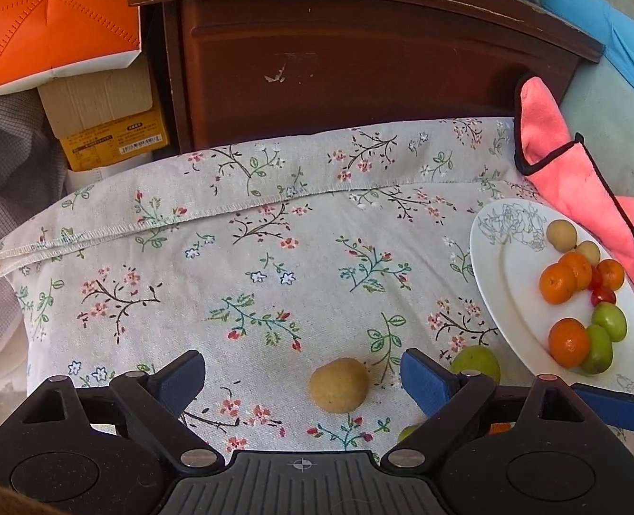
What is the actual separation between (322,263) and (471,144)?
0.194 meters

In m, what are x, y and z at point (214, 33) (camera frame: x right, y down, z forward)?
(-0.064, -0.145, 0.189)

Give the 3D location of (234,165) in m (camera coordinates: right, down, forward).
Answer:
(-0.058, -0.065, 0.238)

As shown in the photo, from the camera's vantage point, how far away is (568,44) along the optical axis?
9.91 inches

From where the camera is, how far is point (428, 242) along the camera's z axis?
0.820 feet

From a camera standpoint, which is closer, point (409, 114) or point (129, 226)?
point (129, 226)

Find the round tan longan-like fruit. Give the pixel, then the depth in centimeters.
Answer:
(339, 391), 15.7 centimeters

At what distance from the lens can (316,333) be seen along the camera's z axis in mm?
196

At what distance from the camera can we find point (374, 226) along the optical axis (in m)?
0.254

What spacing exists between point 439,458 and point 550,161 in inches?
14.51

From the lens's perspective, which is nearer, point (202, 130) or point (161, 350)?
point (161, 350)

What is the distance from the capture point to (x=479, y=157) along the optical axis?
12.09 inches

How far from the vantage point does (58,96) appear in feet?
0.849

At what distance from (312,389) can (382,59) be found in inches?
9.40

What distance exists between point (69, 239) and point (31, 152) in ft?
0.673

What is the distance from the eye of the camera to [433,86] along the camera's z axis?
0.279 meters

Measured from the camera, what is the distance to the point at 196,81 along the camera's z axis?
215 mm
